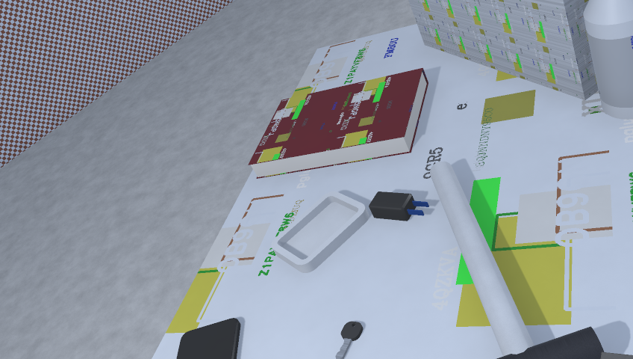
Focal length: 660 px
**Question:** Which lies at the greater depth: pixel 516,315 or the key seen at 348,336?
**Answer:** key seen at 348,336

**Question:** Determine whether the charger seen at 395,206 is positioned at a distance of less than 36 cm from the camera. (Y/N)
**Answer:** N

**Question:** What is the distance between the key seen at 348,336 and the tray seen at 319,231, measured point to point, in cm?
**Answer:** 16.4

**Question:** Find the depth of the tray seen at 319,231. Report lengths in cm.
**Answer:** 74.1

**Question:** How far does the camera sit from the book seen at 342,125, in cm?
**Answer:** 85.3

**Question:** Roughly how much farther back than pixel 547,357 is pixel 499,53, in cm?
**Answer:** 33.9

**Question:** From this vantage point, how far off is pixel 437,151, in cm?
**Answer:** 77.1

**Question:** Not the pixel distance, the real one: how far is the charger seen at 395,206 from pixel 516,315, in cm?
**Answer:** 20.1

